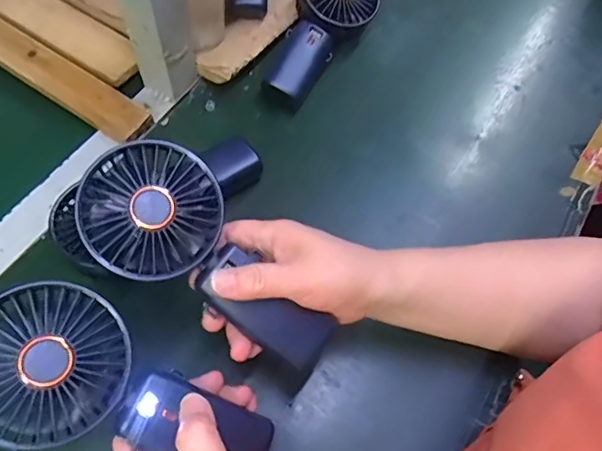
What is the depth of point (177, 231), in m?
0.305
